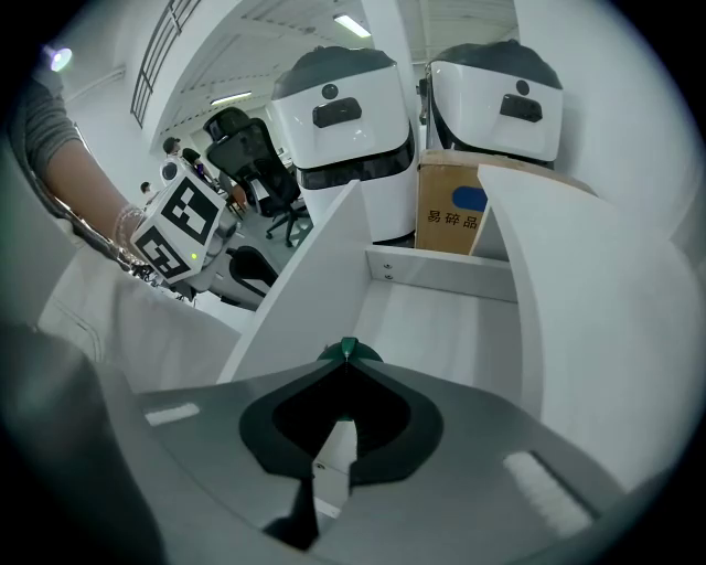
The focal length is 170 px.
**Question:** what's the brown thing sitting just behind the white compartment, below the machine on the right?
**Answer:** a cardboard box

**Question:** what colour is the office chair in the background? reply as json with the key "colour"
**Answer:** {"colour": "black"}

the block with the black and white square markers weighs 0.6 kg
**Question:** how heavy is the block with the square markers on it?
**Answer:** 0.6 kg

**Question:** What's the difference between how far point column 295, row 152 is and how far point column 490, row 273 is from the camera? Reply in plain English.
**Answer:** Point column 295, row 152 is farther by 36.6 cm.

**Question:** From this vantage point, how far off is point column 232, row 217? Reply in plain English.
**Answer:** The depth is 16.1 cm.

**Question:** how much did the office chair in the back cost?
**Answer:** can't tell from the photo

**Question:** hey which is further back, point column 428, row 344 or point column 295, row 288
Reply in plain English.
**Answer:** It's point column 428, row 344.

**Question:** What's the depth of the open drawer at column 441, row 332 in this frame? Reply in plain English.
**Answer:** The depth is 23.8 cm.

